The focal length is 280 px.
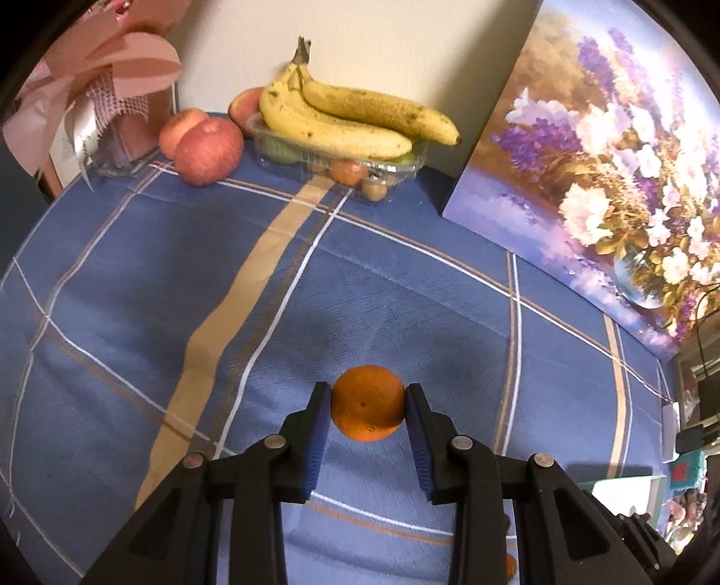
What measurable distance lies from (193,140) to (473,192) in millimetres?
289

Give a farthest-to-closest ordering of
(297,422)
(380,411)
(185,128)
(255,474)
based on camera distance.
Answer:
(185,128), (380,411), (297,422), (255,474)

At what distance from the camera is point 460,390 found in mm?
194

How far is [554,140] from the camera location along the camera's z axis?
17.8 cm

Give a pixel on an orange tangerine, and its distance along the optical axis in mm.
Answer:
(366,402), 106 mm

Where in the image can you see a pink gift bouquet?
(103, 94)

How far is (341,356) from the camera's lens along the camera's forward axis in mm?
186

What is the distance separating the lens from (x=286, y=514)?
0.13m

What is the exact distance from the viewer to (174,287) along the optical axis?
178mm

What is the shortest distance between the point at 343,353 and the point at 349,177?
0.18 m

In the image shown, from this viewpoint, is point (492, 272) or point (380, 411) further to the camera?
point (492, 272)

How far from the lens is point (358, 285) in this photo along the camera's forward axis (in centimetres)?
21.4

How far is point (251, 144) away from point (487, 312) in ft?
1.07

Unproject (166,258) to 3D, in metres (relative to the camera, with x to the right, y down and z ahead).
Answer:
(-0.167, -0.049, 0.187)

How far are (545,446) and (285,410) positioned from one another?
21.9 cm

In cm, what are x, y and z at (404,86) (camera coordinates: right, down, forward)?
(4.7, -26.8, 23.7)

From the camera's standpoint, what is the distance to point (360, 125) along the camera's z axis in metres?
0.23

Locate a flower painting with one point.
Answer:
[598, 166]

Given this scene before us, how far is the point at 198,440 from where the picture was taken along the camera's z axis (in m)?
0.14

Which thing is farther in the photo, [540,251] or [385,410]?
[540,251]

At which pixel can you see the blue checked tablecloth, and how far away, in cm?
(405,292), 22.0 cm

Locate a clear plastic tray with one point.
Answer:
[274, 144]
